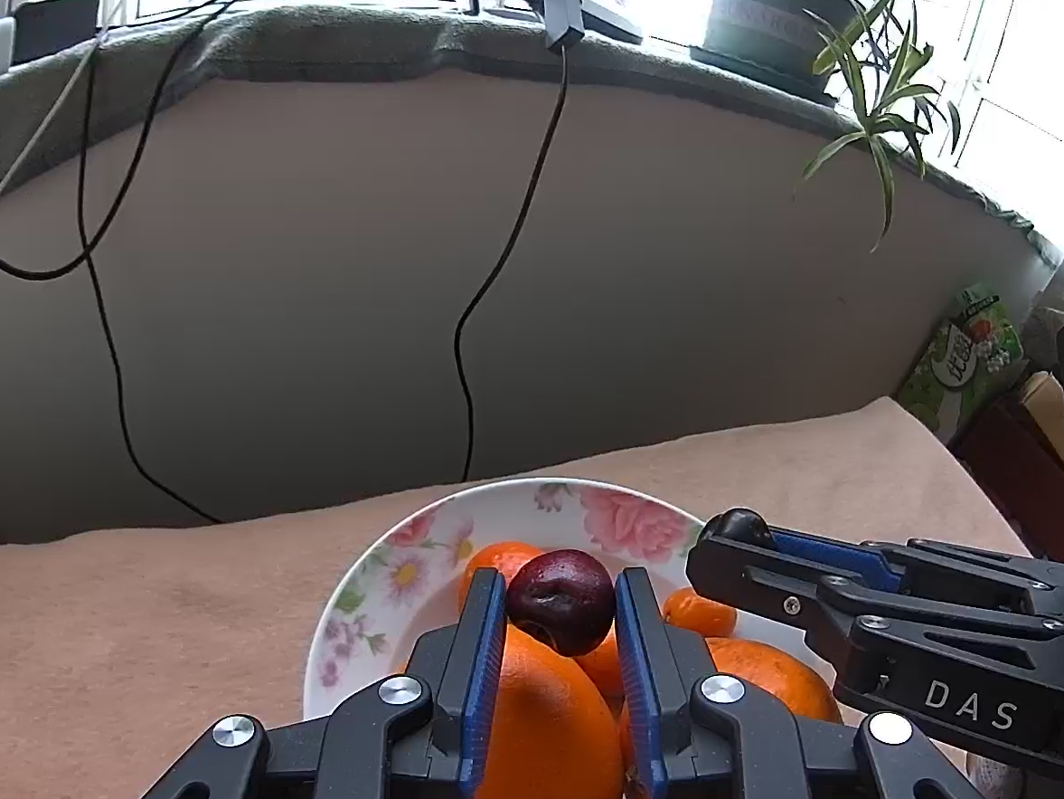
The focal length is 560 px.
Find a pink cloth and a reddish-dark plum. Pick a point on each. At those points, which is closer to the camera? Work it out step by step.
Pink cloth: pixel (120, 637), depth: about 15.4 cm
Reddish-dark plum: pixel (560, 598), depth: about 10.9 cm
Compare the depths: 10.9 < 15.4
Answer: reddish-dark plum
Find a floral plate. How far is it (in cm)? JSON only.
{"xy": [428, 546], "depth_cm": 19.4}
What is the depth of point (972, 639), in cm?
8.3
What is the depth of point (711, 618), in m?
0.189
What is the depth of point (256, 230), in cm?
25.3
